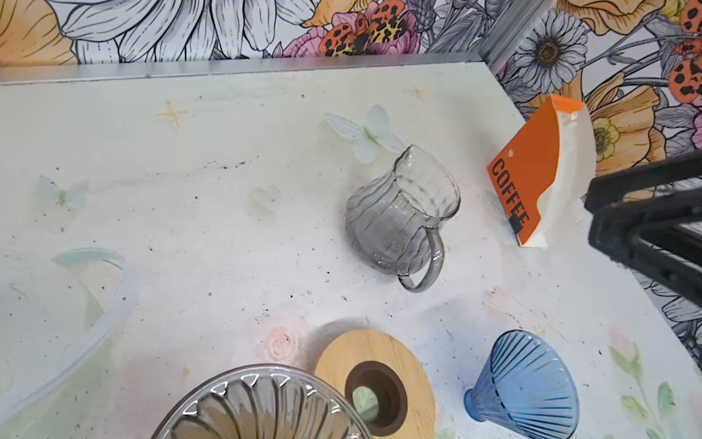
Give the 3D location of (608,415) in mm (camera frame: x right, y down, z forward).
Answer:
(300, 217, 519)

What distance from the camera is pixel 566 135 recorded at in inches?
21.86

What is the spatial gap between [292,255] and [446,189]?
169mm

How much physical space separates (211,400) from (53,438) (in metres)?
0.194

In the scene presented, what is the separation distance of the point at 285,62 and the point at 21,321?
443 millimetres

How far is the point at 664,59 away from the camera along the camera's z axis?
69.2 centimetres

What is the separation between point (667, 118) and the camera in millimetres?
699

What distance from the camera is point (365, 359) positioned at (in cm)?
38.9

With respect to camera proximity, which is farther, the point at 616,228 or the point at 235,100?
the point at 235,100

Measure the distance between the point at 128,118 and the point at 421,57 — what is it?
20.24 inches

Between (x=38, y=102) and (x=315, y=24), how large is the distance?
35.4 centimetres

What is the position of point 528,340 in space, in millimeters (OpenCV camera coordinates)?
(167, 110, 422)

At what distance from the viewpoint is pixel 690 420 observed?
0.576 metres

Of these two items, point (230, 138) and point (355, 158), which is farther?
point (355, 158)

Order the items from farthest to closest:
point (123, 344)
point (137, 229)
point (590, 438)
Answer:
point (590, 438)
point (137, 229)
point (123, 344)

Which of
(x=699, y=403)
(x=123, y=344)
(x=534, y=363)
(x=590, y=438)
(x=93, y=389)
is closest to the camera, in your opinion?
(x=93, y=389)

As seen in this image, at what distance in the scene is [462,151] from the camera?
0.663 metres

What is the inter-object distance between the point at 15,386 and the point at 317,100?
17.43 inches

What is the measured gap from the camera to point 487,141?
70.5 cm

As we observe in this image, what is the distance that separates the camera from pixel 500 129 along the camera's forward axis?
0.738m

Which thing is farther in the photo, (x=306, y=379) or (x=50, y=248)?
(x=50, y=248)

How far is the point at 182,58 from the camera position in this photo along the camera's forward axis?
543 mm

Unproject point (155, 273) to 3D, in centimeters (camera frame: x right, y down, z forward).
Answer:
(-17.7, 4.6, 37.0)
